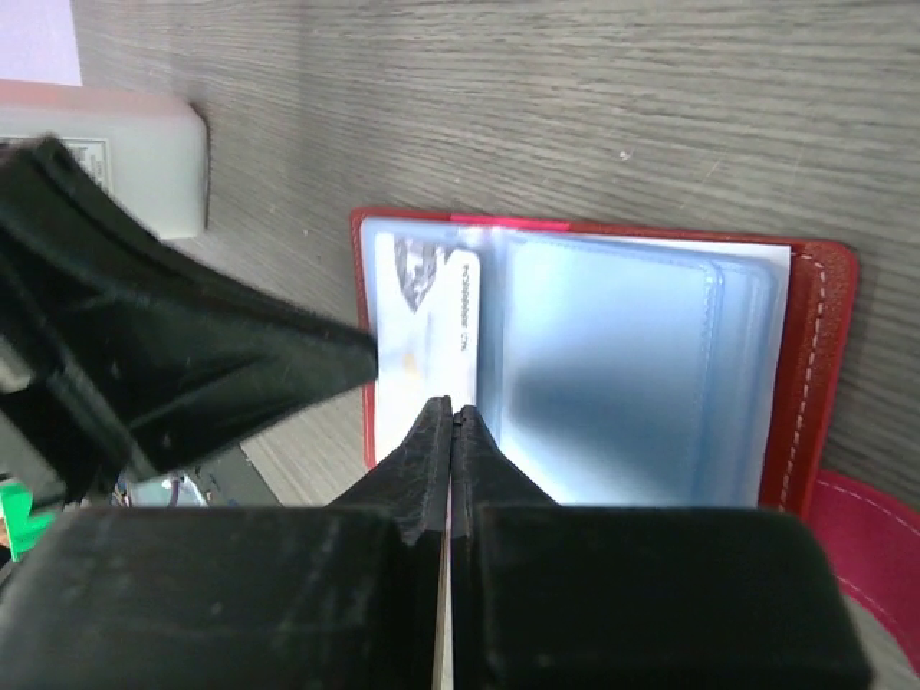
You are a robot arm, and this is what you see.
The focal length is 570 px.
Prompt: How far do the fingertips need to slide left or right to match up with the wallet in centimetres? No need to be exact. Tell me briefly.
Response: 6 centimetres to the right or so.

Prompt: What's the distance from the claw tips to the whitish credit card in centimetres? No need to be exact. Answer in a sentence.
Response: I'd put it at 4 centimetres.

